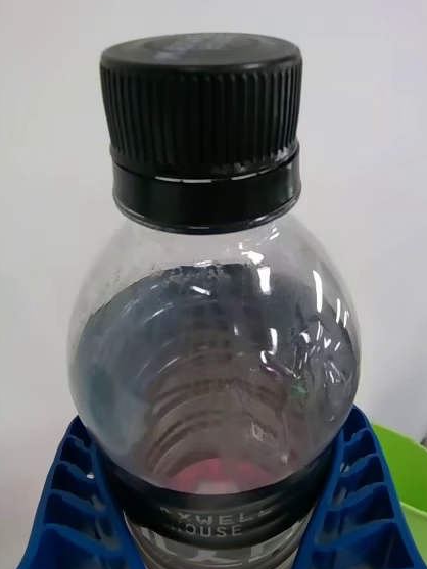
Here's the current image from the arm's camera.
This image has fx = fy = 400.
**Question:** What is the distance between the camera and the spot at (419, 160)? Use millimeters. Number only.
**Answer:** 595

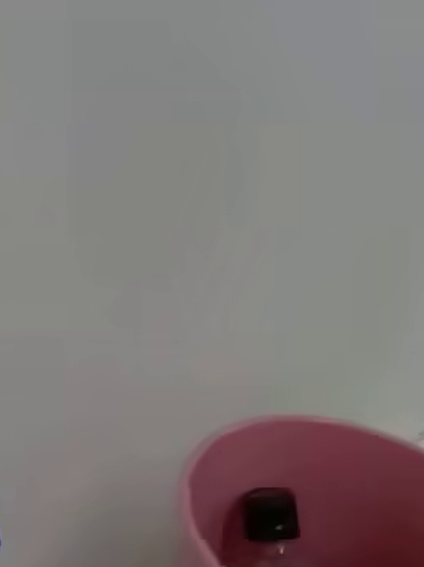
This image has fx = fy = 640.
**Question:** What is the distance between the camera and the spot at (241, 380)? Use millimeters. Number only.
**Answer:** 449

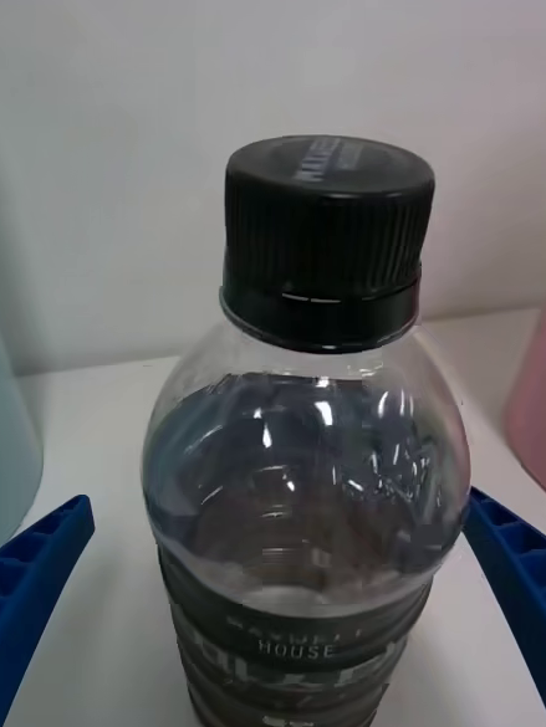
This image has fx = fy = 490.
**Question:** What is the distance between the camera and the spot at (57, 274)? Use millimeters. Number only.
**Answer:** 293

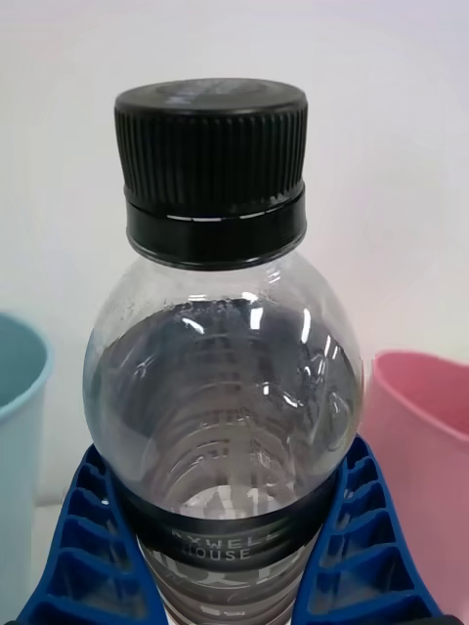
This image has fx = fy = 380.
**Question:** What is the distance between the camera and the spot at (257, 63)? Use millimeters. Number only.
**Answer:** 299

